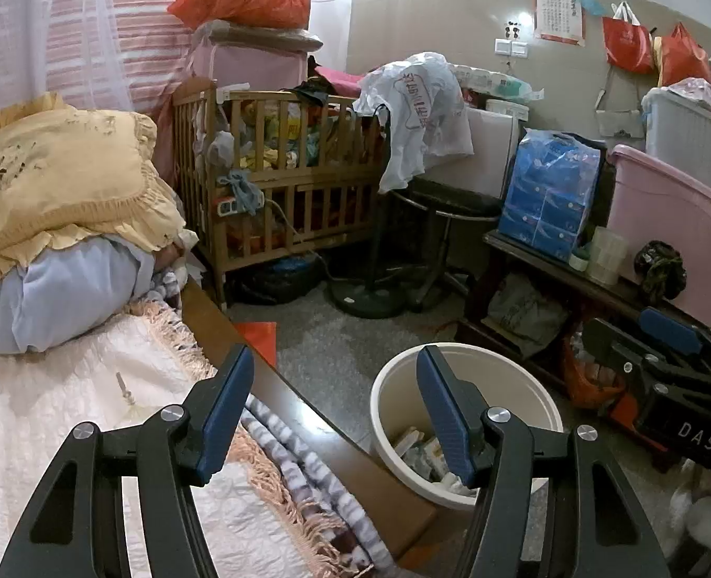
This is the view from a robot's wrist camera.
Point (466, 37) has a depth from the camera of 121.9 cm.
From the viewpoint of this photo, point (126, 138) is 43.8 cm away.
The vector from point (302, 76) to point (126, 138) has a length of 102.4 cm.
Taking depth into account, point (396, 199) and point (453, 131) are 48.1 cm apart.
